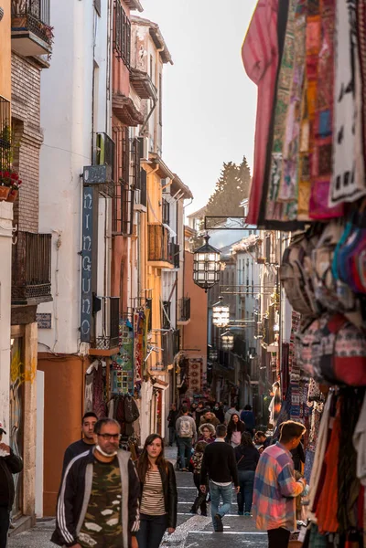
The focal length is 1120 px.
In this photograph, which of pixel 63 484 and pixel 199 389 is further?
pixel 199 389

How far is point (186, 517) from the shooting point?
18484 mm

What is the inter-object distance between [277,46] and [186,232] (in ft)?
189

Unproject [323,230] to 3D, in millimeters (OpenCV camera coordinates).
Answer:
(654, -202, 5199)

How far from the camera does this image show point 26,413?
698 inches

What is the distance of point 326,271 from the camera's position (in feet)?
16.0

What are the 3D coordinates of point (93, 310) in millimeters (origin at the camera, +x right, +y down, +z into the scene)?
(-1807, 732, 22609)

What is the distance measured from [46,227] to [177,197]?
2911 cm

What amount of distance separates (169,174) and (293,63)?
1510 inches

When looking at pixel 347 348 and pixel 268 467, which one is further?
pixel 268 467

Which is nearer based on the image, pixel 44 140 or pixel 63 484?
pixel 63 484

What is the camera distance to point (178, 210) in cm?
5541

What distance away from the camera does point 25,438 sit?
17688mm

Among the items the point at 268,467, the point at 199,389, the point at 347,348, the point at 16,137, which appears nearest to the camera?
the point at 347,348

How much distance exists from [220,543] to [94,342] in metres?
10.2

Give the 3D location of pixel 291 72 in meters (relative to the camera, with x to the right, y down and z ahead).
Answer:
(0.54, -1.00, 5.54)

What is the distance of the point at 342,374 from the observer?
4.94 metres

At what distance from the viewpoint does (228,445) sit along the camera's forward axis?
15742 millimetres

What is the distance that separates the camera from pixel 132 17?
38.8m

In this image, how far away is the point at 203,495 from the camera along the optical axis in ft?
58.9

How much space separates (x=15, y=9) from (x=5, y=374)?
5534mm

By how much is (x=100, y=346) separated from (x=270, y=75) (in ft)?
58.7

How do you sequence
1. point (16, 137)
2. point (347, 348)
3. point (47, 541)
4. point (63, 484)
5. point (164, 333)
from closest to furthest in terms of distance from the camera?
point (347, 348) < point (63, 484) < point (47, 541) < point (16, 137) < point (164, 333)
